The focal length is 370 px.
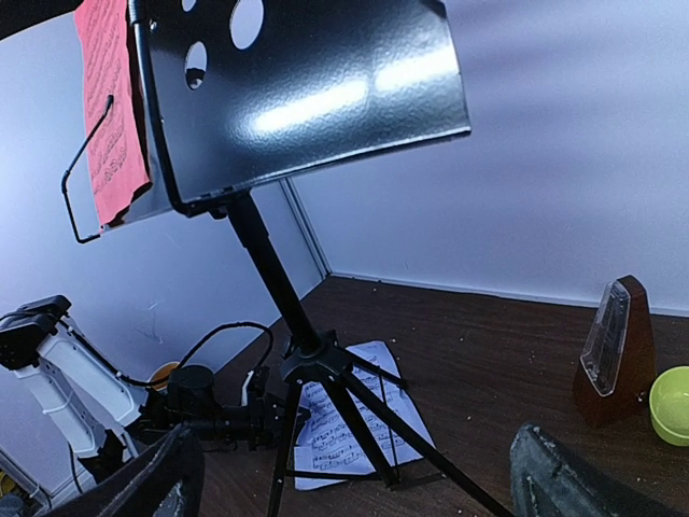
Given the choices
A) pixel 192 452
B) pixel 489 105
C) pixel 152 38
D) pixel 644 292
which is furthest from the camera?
pixel 489 105

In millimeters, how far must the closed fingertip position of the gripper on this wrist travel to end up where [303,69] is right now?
110

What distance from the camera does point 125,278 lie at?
715mm

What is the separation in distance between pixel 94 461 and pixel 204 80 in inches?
25.18

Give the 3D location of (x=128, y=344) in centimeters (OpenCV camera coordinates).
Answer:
(-51.0, 20.2, 72.1)

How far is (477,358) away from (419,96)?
589mm

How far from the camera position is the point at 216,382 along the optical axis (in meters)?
0.78

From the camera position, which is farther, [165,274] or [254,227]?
[165,274]

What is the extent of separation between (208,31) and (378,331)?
69.3 cm

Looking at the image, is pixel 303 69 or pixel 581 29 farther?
pixel 581 29

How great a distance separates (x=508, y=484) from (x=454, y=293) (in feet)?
1.49

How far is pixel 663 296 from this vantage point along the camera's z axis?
477 millimetres

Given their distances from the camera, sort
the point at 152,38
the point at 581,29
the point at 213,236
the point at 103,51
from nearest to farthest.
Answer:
the point at 152,38 → the point at 103,51 → the point at 581,29 → the point at 213,236

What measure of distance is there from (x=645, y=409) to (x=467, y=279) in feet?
1.53

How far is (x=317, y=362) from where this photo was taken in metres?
0.30

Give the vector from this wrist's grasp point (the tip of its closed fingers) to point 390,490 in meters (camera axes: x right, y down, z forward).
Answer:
(0.053, 0.264, 0.333)

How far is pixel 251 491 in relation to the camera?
48.6 centimetres

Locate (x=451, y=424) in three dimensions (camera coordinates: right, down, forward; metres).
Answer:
(0.151, 0.250, 0.489)

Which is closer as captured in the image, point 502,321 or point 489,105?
point 489,105

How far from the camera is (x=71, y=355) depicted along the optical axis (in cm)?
38.9

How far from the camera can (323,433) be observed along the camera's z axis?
55.9 cm

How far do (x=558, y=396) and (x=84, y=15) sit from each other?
2.682 feet

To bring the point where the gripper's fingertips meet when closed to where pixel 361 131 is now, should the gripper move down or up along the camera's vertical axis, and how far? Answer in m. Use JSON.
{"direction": "up", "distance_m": 0.086}

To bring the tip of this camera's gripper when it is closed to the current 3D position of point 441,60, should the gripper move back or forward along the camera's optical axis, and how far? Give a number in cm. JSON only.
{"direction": "back", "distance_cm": 2.2}

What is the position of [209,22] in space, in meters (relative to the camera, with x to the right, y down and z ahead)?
(-0.058, -0.097, 0.123)

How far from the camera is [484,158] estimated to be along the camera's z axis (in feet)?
1.98

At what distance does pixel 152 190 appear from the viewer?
20.1 cm
